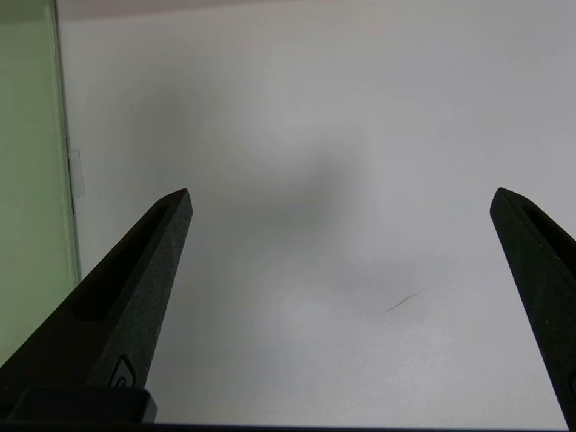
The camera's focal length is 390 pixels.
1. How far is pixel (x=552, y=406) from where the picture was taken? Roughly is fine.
The depth is 0.24 metres.
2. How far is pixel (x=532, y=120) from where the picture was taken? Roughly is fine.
The depth is 0.25 metres.
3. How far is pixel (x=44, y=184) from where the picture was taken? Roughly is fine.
The depth is 0.25 metres.
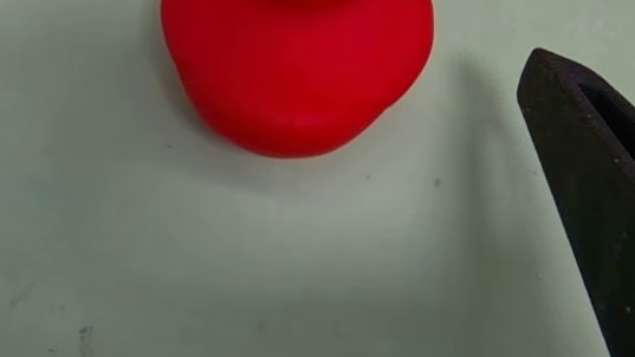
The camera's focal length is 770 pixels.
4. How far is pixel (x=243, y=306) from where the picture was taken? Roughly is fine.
The depth is 0.13 metres.
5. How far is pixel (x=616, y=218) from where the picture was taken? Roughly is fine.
The depth is 0.10 metres.
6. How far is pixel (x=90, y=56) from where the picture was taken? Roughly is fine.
The depth is 0.14 metres.
